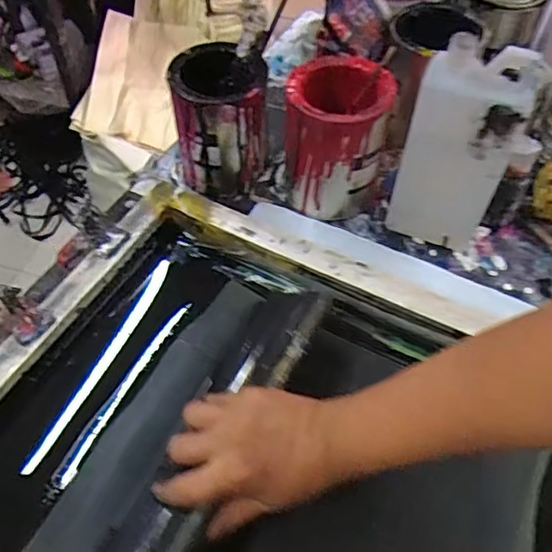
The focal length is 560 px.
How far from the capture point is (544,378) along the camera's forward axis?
0.33 m

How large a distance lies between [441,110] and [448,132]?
24mm

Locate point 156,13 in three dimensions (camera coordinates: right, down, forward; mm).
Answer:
(-369, -810, 1721)

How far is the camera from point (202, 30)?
5.645 feet

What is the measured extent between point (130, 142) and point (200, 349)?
3.990ft

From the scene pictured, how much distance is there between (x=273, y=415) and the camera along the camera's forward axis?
422 millimetres

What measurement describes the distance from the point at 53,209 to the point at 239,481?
1.60 meters

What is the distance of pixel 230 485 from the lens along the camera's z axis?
404mm

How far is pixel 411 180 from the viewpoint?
55.6 cm

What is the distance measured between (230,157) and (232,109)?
0.07m

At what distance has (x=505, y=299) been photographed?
0.59 meters

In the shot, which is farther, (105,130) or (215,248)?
(105,130)

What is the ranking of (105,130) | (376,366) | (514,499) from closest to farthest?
(514,499), (376,366), (105,130)

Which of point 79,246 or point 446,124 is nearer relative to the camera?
point 446,124

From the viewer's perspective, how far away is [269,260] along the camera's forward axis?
59.5 cm

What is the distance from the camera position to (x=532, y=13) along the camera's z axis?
2.188 feet

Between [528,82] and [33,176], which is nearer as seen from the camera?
[528,82]

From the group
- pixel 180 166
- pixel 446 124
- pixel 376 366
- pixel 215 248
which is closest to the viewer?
pixel 446 124

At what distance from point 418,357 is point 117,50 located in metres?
1.53

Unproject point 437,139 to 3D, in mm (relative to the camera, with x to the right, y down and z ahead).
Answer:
(149, -126, 515)

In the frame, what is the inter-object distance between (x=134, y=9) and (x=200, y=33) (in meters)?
0.22

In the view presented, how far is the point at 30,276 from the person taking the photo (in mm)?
1631

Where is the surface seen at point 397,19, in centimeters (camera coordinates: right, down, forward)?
(14.3, -30.1, 65.6)
